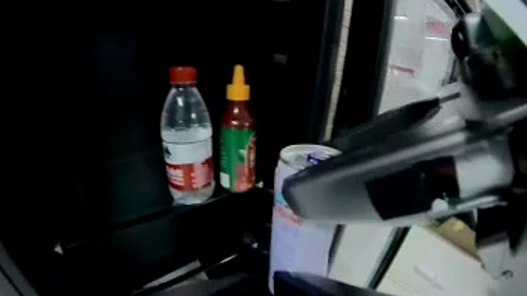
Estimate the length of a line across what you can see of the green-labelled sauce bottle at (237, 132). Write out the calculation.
True span ≈ 17.6 cm
Edge pixels: (237, 65), (237, 192)
Apparent span = 192 − 65 = 127 px
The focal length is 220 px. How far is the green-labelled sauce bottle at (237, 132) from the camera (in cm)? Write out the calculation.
Distance = focal length × true span ÷ apparent span = 220 × 17.6 ÷ 127 = 30.5 cm
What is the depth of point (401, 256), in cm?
103.2
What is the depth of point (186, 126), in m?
0.253
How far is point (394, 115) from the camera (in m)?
0.146
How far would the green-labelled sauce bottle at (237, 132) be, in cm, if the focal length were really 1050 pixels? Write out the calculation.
Distance = focal length × true span ÷ apparent span = 1050 × 17.6 ÷ 127 = 145.5 cm
